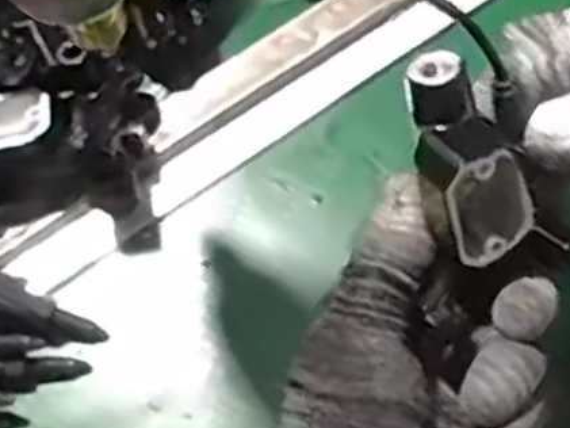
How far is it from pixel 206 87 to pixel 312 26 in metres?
0.053

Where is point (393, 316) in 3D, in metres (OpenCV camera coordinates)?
(0.032, 0.030, 0.290)

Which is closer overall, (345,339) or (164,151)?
(345,339)

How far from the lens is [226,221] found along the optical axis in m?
0.409

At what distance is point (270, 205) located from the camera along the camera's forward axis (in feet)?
1.350

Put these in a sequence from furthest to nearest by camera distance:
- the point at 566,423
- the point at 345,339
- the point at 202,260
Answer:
the point at 202,260, the point at 566,423, the point at 345,339

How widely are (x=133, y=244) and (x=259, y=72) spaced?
0.090 m

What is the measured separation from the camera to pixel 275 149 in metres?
0.422

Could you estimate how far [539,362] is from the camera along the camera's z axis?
291mm

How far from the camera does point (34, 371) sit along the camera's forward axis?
14.98 inches

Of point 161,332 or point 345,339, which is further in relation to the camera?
point 161,332

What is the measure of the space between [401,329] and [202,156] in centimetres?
15.7

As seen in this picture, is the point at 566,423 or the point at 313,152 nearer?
the point at 566,423

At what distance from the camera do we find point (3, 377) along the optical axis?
37.4 cm

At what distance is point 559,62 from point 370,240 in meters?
0.079

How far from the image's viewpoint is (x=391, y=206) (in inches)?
11.90

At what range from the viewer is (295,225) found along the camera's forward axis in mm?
407

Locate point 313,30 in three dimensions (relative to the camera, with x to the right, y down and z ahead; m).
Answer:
(0.013, -0.079, 0.429)

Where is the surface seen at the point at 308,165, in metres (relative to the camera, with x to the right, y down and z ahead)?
(0.010, -0.020, 0.417)

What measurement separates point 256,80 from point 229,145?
0.030m

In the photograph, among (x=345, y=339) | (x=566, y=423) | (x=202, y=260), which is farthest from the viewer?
(x=202, y=260)

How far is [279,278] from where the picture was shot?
396 millimetres
